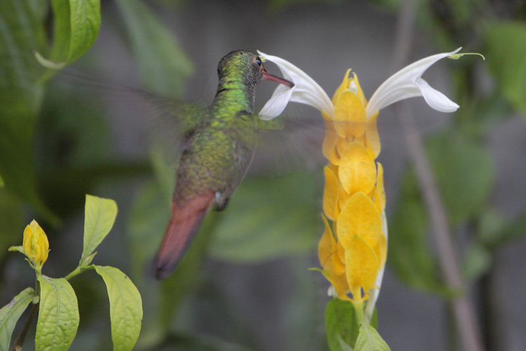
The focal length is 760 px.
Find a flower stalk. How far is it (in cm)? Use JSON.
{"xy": [354, 172], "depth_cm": 24.2}
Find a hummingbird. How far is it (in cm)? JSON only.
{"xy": [214, 152], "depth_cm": 30.2}
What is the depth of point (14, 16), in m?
0.324
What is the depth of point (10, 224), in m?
0.379
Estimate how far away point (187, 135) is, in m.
0.301
